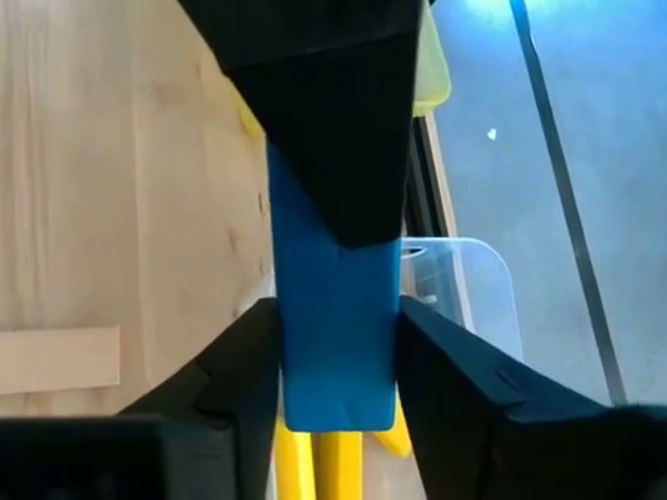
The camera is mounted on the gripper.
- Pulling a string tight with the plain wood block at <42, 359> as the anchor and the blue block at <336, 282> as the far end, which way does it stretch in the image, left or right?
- right
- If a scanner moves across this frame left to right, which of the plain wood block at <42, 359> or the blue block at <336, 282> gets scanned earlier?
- the plain wood block
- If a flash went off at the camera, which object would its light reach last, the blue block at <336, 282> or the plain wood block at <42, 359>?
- the plain wood block
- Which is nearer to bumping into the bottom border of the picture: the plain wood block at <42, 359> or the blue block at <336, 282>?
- the plain wood block
